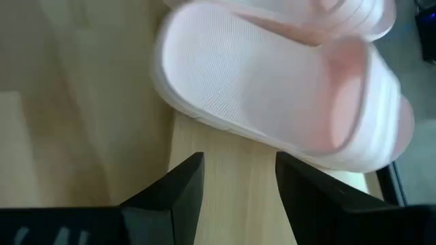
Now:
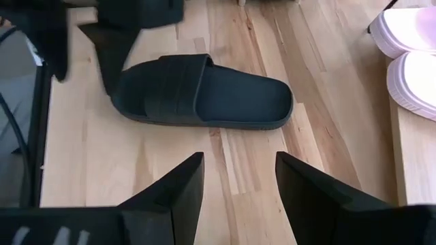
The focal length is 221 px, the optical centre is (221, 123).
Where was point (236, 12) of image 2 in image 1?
out of view
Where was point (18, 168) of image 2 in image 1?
out of view
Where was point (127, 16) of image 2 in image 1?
moved
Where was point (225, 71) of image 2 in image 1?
out of view
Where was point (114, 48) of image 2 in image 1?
moved
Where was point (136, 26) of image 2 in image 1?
moved
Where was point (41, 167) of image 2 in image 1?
out of view
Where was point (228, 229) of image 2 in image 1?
out of view
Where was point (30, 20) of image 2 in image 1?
moved
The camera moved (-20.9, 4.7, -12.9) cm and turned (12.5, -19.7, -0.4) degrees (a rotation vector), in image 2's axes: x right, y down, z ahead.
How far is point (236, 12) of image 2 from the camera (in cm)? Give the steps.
Same point in image 1: out of view, so can't triangulate
Depth by eye ≈ 38.5 cm
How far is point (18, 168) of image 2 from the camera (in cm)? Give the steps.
Same point in image 1: out of view, so can't triangulate
Depth by eye ≈ 26.8 cm
